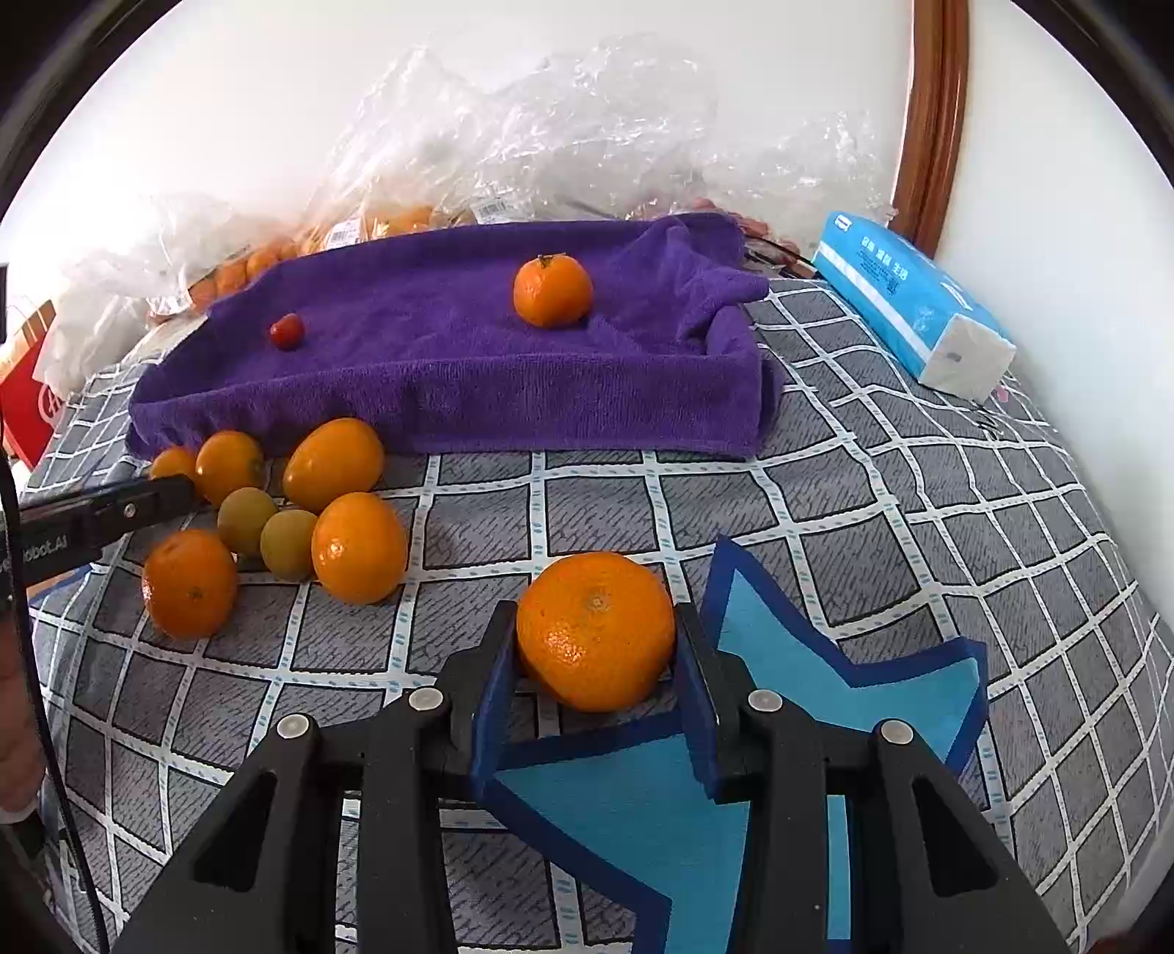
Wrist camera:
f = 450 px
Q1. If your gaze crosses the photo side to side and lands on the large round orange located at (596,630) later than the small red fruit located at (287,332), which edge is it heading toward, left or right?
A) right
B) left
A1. A) right

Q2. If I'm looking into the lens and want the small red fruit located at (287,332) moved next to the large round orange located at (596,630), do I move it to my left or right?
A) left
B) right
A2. A) left

